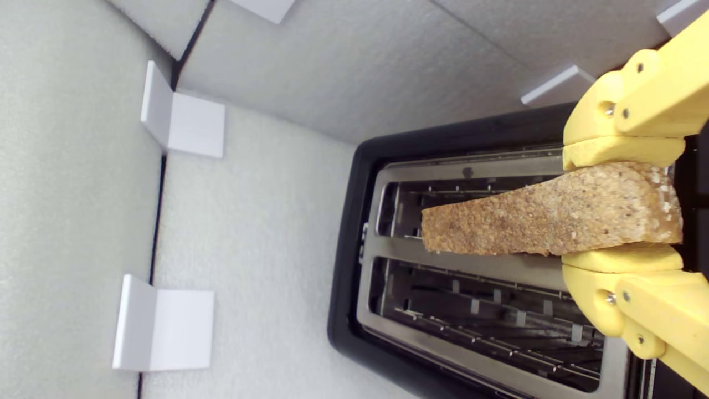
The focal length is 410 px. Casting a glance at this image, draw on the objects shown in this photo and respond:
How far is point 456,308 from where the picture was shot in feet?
1.352

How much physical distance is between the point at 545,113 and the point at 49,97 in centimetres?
35.6

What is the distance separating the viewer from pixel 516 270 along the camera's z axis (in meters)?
0.274

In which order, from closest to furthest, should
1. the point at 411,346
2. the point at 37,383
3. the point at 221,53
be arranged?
the point at 37,383 < the point at 411,346 < the point at 221,53

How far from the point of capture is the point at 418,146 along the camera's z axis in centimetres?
38.4

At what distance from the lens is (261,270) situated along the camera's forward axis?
1.538ft

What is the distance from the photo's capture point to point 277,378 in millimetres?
437

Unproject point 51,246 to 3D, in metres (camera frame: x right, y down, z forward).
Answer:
(-0.197, 0.026, 0.279)

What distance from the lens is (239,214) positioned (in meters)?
0.477

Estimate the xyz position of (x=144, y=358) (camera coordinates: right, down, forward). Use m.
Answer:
(-0.174, 0.132, 0.364)

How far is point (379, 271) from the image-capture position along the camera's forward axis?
1.307ft

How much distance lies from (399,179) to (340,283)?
125mm

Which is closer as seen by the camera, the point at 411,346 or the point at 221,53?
the point at 411,346

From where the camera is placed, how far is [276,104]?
52.7 cm

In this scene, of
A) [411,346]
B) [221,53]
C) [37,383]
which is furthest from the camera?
[221,53]

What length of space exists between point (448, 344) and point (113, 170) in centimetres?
31.0

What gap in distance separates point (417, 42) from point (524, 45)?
0.120 m

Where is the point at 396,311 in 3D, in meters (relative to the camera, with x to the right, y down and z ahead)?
(0.052, 0.099, 0.399)

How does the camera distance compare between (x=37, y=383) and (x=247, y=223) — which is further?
(x=247, y=223)

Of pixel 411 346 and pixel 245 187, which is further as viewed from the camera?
pixel 245 187

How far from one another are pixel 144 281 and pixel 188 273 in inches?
1.94

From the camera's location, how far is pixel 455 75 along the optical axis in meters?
0.495

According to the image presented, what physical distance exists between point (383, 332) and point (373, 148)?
18.6cm
